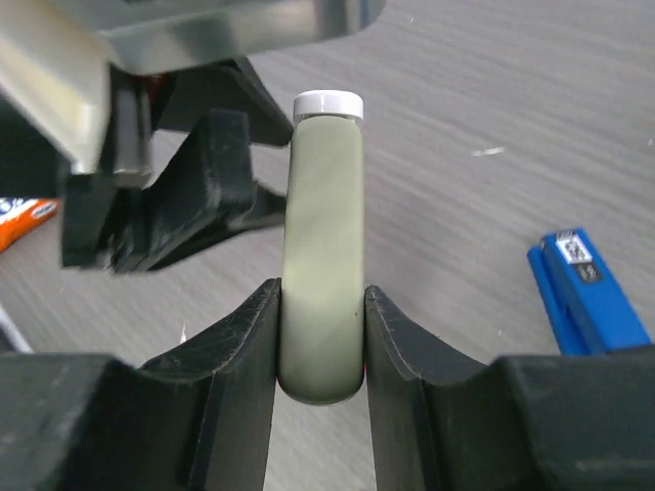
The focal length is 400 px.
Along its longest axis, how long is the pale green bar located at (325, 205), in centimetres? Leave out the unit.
11.4
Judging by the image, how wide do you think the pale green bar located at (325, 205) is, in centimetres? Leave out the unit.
2.7
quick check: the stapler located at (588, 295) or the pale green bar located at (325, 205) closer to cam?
pale green bar
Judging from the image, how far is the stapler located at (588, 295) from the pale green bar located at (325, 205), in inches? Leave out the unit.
6.9
